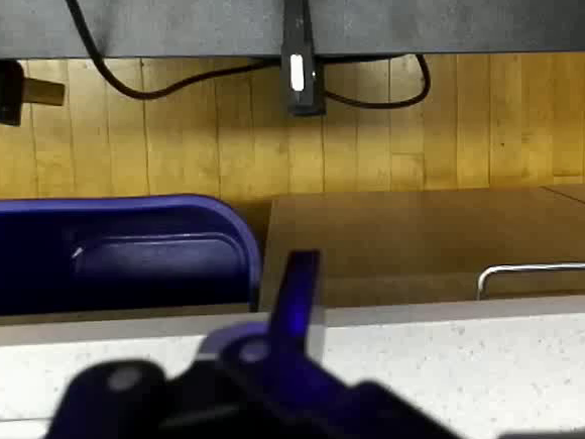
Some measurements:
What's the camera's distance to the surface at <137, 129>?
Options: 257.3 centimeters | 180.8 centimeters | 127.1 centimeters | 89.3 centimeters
127.1 centimeters
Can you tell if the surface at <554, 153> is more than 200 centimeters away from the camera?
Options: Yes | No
No
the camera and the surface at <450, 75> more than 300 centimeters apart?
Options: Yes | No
No
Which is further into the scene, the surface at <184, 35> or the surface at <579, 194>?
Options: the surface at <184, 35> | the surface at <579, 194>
the surface at <579, 194>
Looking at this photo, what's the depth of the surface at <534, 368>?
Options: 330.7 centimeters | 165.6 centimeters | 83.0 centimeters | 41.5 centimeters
41.5 centimeters
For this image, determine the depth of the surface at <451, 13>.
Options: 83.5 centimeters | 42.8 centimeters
42.8 centimeters
